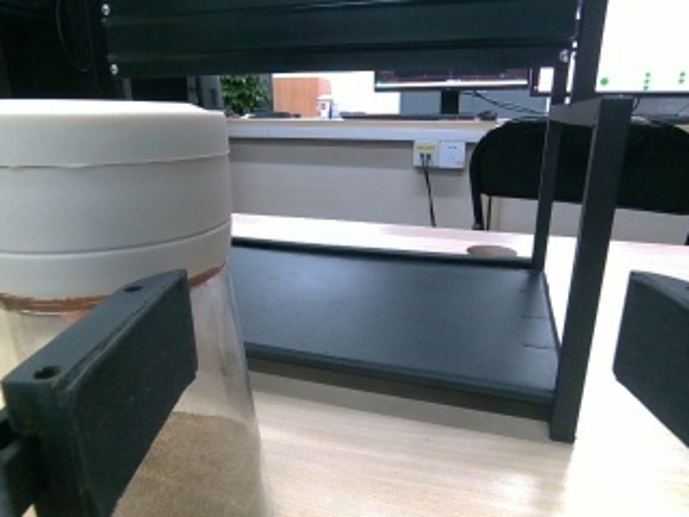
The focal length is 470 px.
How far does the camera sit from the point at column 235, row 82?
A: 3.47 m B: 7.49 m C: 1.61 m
A
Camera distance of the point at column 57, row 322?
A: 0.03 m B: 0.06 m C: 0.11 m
C
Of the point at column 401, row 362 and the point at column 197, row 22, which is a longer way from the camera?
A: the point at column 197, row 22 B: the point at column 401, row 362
A
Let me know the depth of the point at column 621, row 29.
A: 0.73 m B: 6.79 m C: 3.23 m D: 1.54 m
D
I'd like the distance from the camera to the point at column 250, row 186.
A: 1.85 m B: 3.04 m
A
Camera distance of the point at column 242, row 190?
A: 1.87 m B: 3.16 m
A
